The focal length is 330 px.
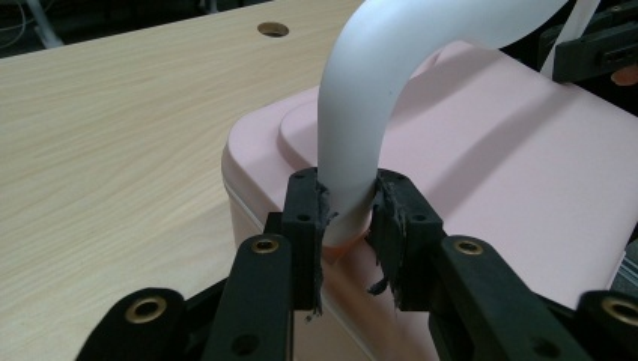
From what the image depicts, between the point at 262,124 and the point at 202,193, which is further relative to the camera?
the point at 202,193

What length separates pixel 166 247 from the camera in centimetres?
26.0

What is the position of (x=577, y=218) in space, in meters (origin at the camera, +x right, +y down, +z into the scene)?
(0.104, 0.015, 0.131)

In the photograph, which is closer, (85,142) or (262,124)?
(262,124)

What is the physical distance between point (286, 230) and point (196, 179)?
25.5cm

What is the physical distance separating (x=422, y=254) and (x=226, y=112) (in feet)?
1.110

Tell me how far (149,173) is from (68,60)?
21.7cm

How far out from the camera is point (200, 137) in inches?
13.44

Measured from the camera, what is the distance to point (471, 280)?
61 millimetres

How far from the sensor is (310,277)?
0.077 m

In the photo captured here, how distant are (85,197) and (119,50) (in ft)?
0.780

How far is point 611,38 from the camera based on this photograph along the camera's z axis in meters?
0.183

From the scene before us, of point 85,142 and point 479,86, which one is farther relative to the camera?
point 85,142

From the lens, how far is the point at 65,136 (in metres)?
0.316

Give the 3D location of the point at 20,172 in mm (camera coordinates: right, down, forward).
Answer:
(-261, -7, 283)

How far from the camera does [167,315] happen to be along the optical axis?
5.7 centimetres

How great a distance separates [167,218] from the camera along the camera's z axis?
276mm

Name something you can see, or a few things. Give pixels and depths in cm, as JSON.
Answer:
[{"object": "pink box", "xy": [488, 158], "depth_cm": 16.3}, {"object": "handle", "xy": [361, 113], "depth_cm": 8.4}]
